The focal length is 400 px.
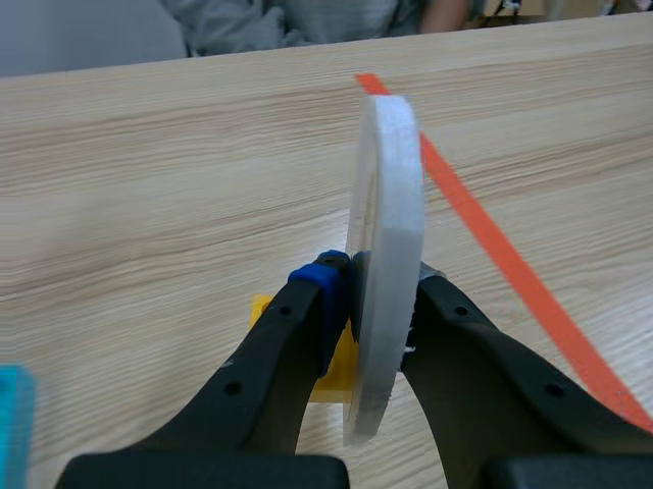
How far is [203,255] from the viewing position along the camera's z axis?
231mm

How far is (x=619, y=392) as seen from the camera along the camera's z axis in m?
0.201

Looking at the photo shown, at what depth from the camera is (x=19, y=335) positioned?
0.635ft

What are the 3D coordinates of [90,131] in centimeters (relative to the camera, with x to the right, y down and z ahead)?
(-17.2, -8.8, 28.7)

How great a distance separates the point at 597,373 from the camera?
0.206 meters

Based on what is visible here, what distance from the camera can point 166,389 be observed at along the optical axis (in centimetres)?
18.4

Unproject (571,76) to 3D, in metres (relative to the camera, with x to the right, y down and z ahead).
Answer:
(0.241, -0.176, 0.397)

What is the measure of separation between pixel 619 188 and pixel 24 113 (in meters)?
0.443

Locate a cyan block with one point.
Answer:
(11, 426)

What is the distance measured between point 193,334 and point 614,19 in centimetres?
60.7

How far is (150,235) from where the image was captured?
235 millimetres

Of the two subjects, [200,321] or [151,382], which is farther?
[200,321]

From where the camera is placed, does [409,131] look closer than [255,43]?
Yes

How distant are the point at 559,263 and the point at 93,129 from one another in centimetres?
33.0

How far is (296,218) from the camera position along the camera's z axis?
253mm

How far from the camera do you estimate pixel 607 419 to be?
6.1cm

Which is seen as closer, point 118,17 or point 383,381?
point 383,381

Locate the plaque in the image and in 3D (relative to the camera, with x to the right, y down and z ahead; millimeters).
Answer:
(388, 267), at (11, 3, 78)

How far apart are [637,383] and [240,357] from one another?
0.220 meters
